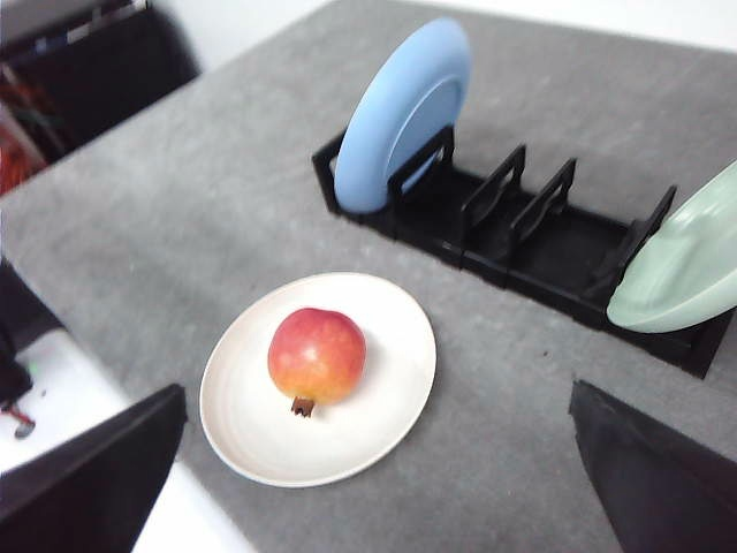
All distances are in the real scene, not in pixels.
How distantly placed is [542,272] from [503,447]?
0.563 feet

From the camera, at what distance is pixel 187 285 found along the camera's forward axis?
1.879 ft

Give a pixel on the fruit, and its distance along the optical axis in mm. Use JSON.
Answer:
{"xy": [317, 356], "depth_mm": 391}

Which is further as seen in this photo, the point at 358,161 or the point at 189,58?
the point at 189,58

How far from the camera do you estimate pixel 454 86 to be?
1.645ft

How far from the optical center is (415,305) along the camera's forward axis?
0.46 m

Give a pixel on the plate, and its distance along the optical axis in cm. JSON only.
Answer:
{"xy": [392, 403], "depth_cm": 42.3}

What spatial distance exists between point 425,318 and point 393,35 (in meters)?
0.64

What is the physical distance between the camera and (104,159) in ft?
2.60

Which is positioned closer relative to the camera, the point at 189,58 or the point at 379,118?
the point at 379,118

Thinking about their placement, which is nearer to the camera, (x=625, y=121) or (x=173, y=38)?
(x=625, y=121)

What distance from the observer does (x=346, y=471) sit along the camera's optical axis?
1.211 ft

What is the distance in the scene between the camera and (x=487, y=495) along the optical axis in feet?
1.20

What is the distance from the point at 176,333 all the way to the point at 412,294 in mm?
241

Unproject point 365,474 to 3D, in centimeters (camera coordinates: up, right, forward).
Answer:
(-15.0, -1.0, 39.3)

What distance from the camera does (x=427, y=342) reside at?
0.44 meters

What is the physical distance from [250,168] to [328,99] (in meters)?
0.18

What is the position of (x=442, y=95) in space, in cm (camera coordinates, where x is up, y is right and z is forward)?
(16.9, 6.0, 48.9)

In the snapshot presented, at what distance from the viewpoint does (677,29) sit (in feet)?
2.31
